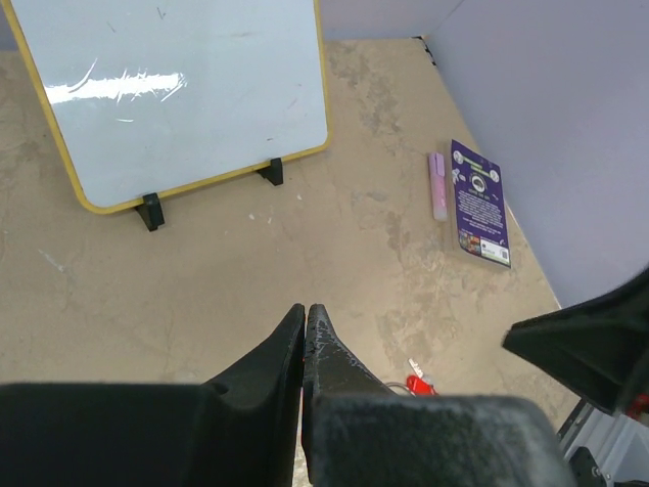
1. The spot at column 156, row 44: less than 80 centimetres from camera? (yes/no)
Yes
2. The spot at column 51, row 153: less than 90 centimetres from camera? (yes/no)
Yes
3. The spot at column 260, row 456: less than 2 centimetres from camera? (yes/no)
No
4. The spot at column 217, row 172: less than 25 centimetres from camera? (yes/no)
No
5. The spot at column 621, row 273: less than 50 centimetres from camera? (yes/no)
No
